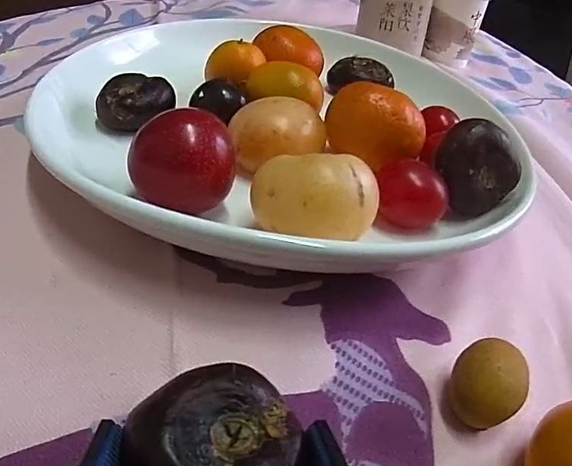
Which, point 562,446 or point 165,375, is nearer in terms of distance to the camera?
point 562,446

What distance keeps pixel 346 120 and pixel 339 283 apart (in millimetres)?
75

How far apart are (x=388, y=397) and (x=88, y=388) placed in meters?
0.09

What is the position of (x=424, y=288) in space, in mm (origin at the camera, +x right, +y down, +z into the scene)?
(55, 20, 177)

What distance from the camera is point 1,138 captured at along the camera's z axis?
22.3 centimetres

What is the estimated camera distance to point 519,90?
400 millimetres

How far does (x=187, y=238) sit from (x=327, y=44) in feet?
0.78

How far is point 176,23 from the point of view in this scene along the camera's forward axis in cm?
29.7

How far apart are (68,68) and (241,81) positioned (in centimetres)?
9.5

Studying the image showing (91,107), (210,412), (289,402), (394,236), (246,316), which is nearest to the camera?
(210,412)

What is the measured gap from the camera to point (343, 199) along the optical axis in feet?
0.47

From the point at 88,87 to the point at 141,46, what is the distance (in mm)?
60

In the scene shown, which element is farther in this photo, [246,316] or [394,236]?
[394,236]

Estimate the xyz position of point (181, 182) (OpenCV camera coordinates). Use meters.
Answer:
(-0.036, -0.018, 0.158)

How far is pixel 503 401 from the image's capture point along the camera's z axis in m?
0.12

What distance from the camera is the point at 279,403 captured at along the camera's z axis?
4.42 inches

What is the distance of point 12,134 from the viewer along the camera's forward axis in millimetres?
227

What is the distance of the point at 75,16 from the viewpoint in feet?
1.33

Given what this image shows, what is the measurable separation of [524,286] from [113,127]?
0.21m

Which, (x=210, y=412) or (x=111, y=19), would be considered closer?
(x=210, y=412)

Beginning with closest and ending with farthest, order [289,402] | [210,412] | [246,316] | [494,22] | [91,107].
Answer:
1. [210,412]
2. [289,402]
3. [246,316]
4. [91,107]
5. [494,22]

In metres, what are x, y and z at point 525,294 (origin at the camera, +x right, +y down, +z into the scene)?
(0.109, 0.022, 0.188)

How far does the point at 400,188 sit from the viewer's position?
180mm
